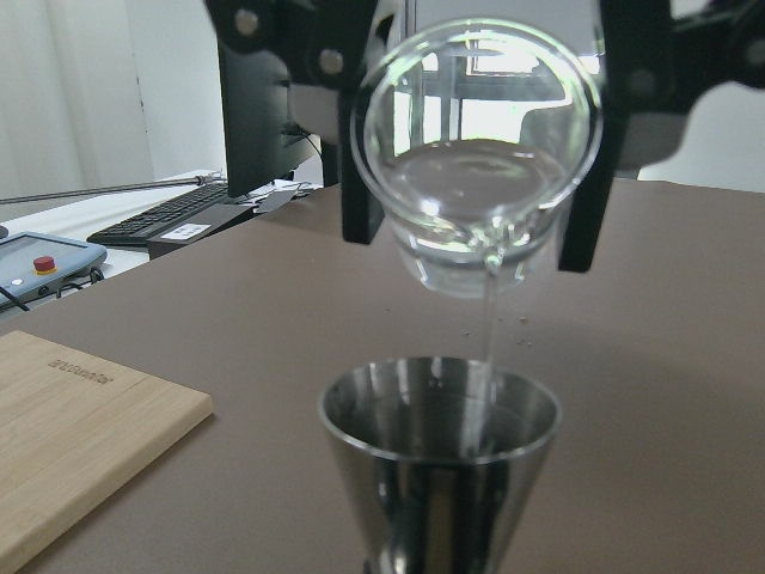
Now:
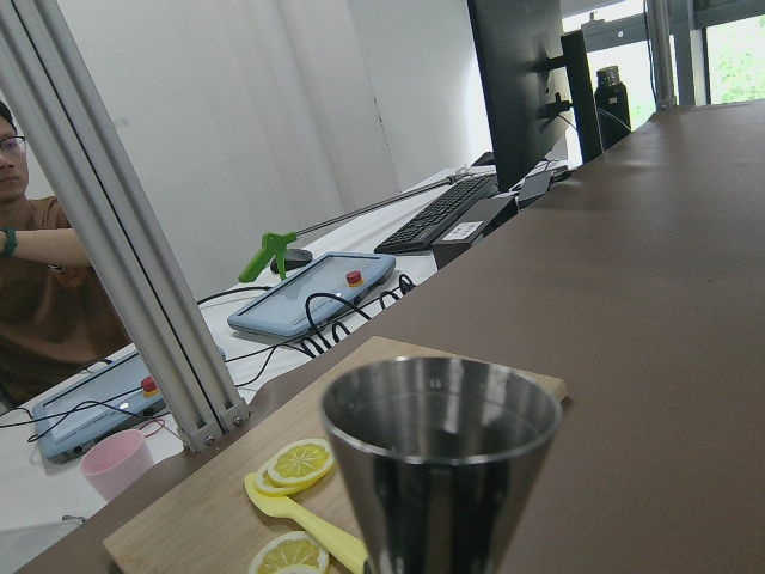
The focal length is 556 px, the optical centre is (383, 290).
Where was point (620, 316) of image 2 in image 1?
[298, 335]
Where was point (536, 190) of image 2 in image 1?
[274, 205]
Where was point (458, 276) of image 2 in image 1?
[155, 277]
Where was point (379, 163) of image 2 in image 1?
[134, 150]
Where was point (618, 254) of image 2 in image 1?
[319, 275]
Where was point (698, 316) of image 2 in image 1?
[366, 342]
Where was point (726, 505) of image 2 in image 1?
[323, 533]
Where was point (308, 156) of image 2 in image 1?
[49, 124]
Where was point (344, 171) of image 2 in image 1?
[91, 150]
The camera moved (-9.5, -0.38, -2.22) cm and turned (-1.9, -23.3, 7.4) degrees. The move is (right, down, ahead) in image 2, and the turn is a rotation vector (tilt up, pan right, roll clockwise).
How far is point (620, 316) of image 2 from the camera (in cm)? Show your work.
Same point in image 1: (298, 335)
Lens distortion: small
Corrected for the turn = (298, 335) rotated by (1.9, 23.3, -7.4) degrees = (533, 313)
Disparity in x = 533 - 620 = -87 px
Pixels from centre = 533 - 383 = 150 px
Depth = (focal length * move right - pixels from centre * move ahead) / disparity = (556 * (-9.5) - 150 * (-2.22)) / (-87) = (-5282 - (-333)) / (-87) = -4949 / (-87) = 56.9 cm
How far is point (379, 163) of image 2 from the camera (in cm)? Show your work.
Same point in image 1: (134, 150)
Lens distortion: small
Corrected for the turn = (134, 150) rotated by (1.9, 23.3, -7.4) degrees = (358, 161)
Disparity in x = 358 - 379 = -21 px
Pixels from centre = 358 - 383 = -25 px
Depth = (focal length * move right - pixels from centre * move ahead) / disparity = (556 * (-9.5) - (-25) * (-2.22)) / (-21) = (-5282 - 55.5) / (-21) = -5337.5 / (-21) = 254.2 cm
